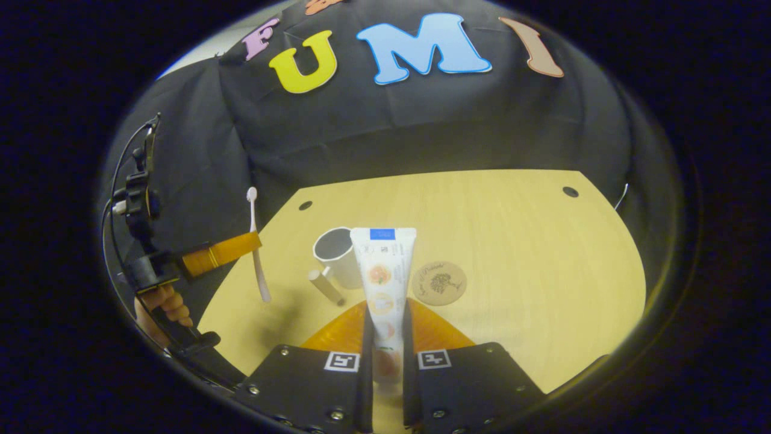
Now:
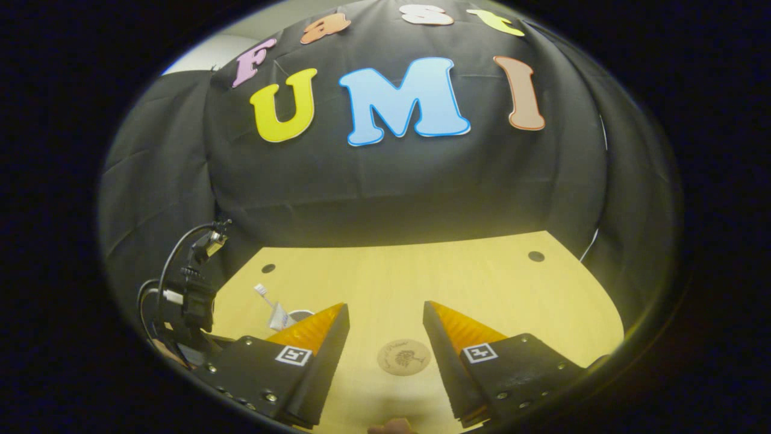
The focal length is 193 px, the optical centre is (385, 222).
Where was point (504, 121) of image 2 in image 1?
[523, 64]
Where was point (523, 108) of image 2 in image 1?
[539, 58]
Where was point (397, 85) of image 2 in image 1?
[414, 35]
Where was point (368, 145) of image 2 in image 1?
[395, 83]
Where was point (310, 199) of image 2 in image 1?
[344, 137]
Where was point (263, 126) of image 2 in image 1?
[288, 82]
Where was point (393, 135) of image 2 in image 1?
[418, 73]
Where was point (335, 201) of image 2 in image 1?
[369, 137]
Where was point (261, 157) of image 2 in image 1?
[289, 108]
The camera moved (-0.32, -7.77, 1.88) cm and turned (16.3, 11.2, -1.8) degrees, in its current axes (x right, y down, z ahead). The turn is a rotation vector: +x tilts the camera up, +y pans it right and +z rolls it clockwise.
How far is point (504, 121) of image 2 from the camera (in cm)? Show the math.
Same point in image 1: (523, 64)
Lens distortion: too large to triangulate
Estimated depth: about 41.2 cm
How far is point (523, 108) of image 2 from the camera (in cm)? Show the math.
Same point in image 1: (539, 58)
Lens distortion: too large to triangulate
Estimated depth: about 36.9 cm
